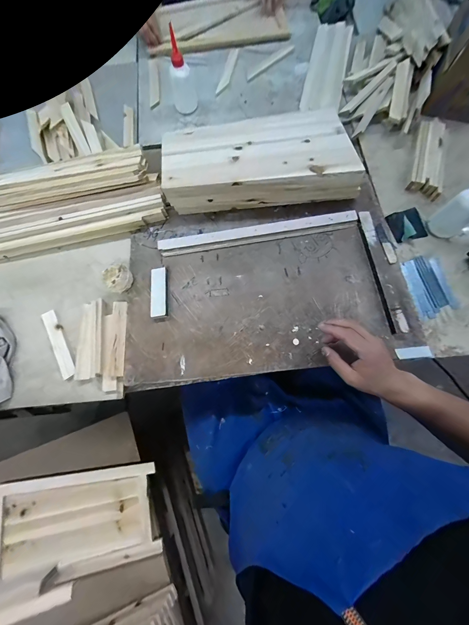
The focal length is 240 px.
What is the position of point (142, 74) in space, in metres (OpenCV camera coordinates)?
(-0.282, -0.731, 0.728)

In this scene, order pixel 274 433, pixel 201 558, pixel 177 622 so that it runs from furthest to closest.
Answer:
pixel 201 558
pixel 177 622
pixel 274 433

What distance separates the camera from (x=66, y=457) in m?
0.697

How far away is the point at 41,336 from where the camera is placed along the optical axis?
49.9cm

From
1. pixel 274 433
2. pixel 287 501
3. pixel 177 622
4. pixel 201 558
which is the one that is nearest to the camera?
pixel 287 501

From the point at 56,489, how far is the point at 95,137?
3.150ft

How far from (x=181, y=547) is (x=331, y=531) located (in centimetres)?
75.6

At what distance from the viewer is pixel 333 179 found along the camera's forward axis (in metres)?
0.501

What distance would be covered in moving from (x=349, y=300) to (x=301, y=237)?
0.583ft

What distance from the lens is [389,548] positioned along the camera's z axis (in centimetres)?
20.2

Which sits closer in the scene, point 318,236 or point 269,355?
point 269,355

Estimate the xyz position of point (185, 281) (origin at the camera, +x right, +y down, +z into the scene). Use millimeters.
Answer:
(-108, -68, 524)

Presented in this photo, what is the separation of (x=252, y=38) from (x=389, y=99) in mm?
555

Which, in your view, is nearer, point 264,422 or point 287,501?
point 287,501

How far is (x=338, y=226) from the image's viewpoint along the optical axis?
53.7cm

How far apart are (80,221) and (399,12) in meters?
1.164

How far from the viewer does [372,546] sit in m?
0.208

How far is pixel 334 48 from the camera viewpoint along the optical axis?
0.749 meters

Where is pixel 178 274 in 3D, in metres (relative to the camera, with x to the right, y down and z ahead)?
(-0.126, -0.085, 0.529)

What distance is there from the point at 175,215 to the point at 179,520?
0.952 meters

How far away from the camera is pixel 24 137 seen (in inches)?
26.21

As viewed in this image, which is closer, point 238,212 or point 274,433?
point 274,433

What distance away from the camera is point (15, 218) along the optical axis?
1.824 feet
